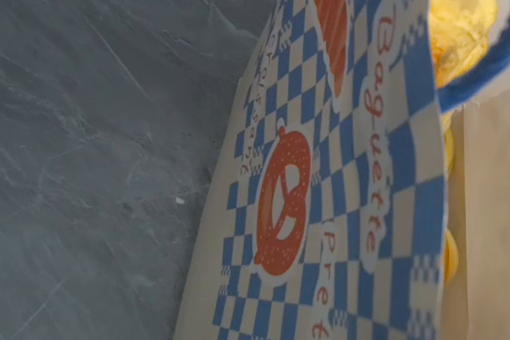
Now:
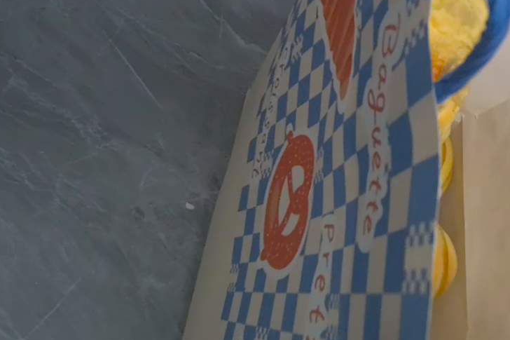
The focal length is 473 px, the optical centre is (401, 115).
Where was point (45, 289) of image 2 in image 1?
[29, 289]
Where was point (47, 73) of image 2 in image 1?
[26, 62]
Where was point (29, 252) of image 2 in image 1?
[11, 251]
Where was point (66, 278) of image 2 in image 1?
[51, 278]
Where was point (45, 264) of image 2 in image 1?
[28, 263]
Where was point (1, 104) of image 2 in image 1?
out of view
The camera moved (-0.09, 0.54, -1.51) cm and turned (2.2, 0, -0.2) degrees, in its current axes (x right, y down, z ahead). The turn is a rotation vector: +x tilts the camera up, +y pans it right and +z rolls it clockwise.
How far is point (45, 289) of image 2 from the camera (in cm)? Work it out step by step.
Match in image 1: (29, 289)
Lens distortion: small, but non-square pixels can throw off triangulation
Depth by eye ≈ 27.3 cm
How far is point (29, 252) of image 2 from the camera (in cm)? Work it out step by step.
Match in image 1: (11, 251)
Lens distortion: small, but non-square pixels can throw off triangulation
Depth by eye ≈ 27.4 cm
